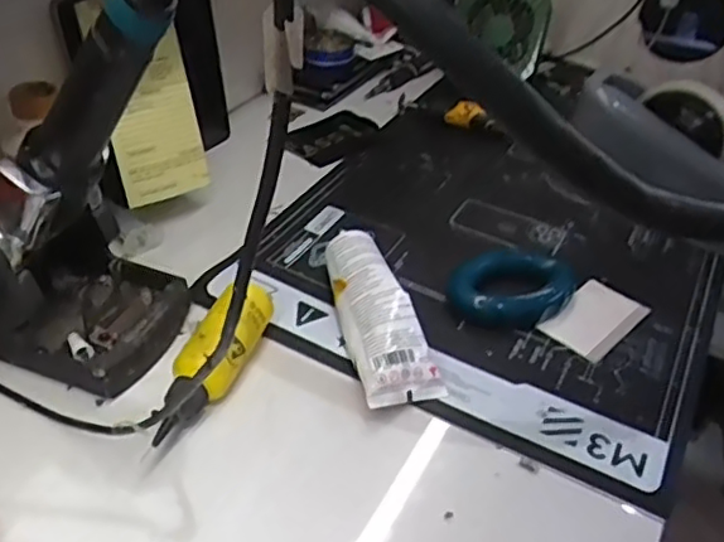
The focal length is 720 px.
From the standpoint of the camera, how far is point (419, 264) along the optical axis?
0.636 metres

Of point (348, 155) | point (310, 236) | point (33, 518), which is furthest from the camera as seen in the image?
point (348, 155)

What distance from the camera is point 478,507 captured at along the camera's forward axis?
1.320 feet

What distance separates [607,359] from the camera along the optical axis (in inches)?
19.76

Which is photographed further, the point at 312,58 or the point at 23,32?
the point at 312,58

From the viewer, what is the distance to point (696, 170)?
2.124 feet

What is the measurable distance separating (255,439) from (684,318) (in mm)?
337

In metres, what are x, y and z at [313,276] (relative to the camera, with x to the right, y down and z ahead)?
(-0.036, 0.004, 0.541)

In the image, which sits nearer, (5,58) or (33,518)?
(33,518)

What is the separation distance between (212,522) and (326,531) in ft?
0.198

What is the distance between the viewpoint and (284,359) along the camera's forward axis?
478mm

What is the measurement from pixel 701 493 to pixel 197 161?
1117 mm

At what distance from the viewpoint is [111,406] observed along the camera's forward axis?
43.2cm

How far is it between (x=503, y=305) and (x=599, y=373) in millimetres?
79

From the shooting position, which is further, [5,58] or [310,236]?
[310,236]

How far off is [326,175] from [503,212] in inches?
6.47

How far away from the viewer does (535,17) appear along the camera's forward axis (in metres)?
0.800

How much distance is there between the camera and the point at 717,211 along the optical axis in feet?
0.988

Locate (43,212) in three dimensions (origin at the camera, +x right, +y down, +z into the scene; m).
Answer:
(-0.174, -0.032, 0.396)

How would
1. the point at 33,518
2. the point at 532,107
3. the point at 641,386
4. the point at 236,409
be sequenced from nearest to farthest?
the point at 532,107 → the point at 33,518 → the point at 236,409 → the point at 641,386

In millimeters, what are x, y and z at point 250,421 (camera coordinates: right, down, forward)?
(-68, 92, 440)

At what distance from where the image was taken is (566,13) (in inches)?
37.24

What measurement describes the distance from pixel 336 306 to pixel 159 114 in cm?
20.5
